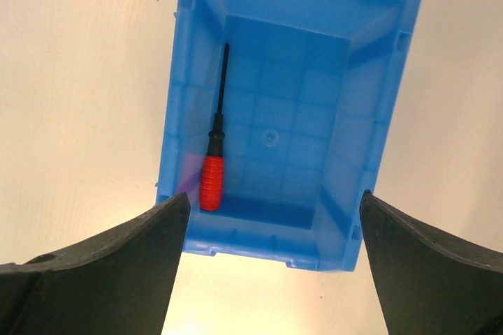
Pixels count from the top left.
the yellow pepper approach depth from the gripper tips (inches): not in view
